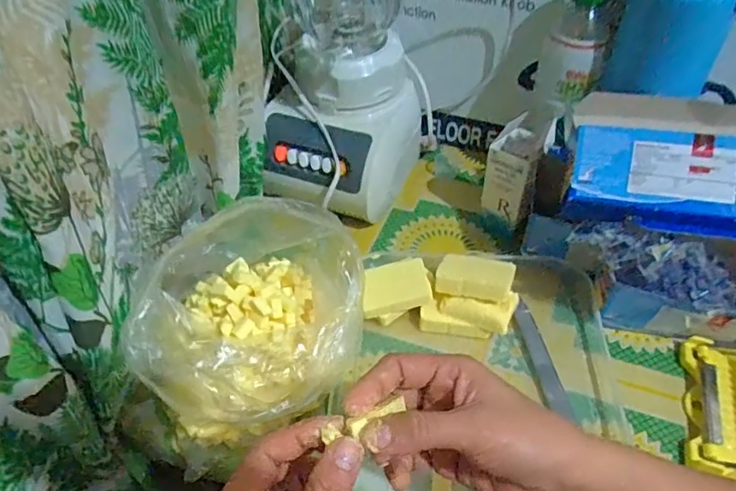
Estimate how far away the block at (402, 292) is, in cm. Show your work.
Endpoints: (363, 291), (432, 291)
Actual size ≈ 6.4 cm
Apparent size = 432 − 363 = 69 px
Focal length ≈ 530 px
Distance from the camera = focal length × actual size / apparent size = 530 × 6.4 / 69 = 49.2 cm
